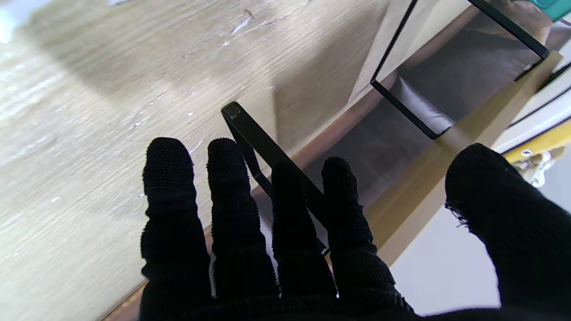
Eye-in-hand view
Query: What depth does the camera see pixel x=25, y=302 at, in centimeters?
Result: Roughly 19.5 cm
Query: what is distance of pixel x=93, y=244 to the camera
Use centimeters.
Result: Roughly 20.5 cm
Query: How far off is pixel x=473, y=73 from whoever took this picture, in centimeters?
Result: Roughly 51.5 cm
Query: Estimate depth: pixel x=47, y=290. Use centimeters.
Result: Roughly 20.4 cm
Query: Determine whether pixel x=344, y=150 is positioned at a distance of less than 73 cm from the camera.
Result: Yes
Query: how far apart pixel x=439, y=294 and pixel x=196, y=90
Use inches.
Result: Roughly 17.4 in
